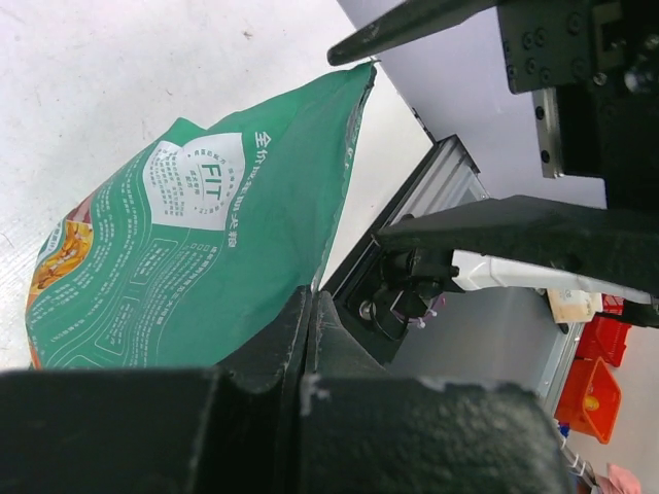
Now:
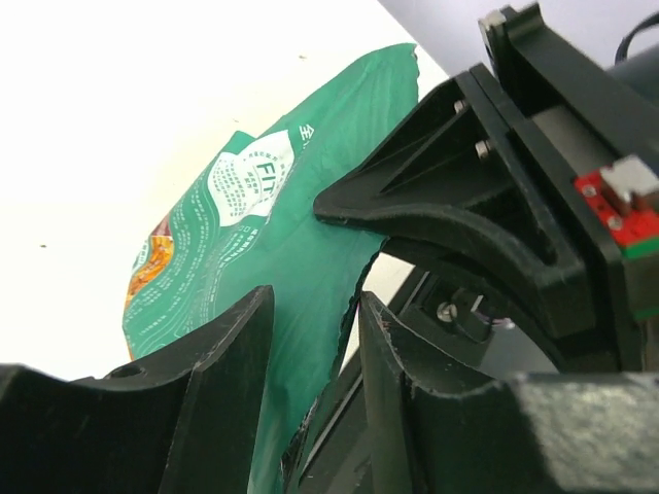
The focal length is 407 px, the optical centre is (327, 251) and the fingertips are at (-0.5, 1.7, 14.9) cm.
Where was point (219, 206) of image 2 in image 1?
[152, 201]
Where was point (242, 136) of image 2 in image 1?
[187, 125]
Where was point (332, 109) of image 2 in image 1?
[294, 123]
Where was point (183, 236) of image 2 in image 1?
[106, 226]
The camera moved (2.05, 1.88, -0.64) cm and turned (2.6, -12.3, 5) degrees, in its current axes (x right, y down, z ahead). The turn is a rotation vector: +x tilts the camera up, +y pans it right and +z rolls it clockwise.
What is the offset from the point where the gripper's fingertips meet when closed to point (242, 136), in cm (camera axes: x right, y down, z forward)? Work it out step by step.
In image 1: (187, 125)
Lens distortion: small
Without the rotation = (187, 125) rotated by (-2.6, 12.3, -5) degrees = (271, 159)
Shift in x = 271 - 242 = 29 px
Pixels from centre = 271 - 327 = -56 px
Depth = (focal length * move right - pixels from centre * move ahead) / shift = (407 * 2.05 - (-56) * (-0.64)) / 29 = (834.35 - 35.84) / 29 = 798.51 / 29 = 27.5 cm
Right of the camera = (x - centre x) * depth / focal length = (242 - 327) * 27.5 / 407 = -5.7 cm
Down from the camera = (y - centre y) * depth / focal length = (136 - 251) * 27.5 / 407 = -7.8 cm
Offset = (right, down, depth) - fingertips = (-5.7, -7.8, 27.5) - (-0.5, 1.7, 14.9) = (-5.2, -9.5, 12.6) cm
Would closing now pinch that exact spot? no
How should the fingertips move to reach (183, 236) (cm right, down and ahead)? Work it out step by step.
In image 1: (106, 226)
Lens distortion: small
Without the rotation = (106, 226) rotated by (-2.6, 12.3, -5) degrees = (208, 260)
Shift in x = 208 - 183 = 25 px
Pixels from centre = 208 - 327 = -119 px
Depth = (focal length * move right - pixels from centre * move ahead) / shift = (407 * 2.05 - (-119) * (-0.64)) / 25 = (834.35 - 76.16) / 25 = 758.19 / 25 = 30.3 cm
Right of the camera = (x - centre x) * depth / focal length = (183 - 327) * 30.3 / 407 = -10.7 cm
Down from the camera = (y - centre y) * depth / focal length = (236 - 251) * 30.3 / 407 = -1.1 cm
Offset = (right, down, depth) - fingertips = (-10.7, -1.1, 30.3) - (-0.5, 1.7, 14.9) = (-10.2, -2.8, 15.4) cm
Would closing now pinch that exact spot? no
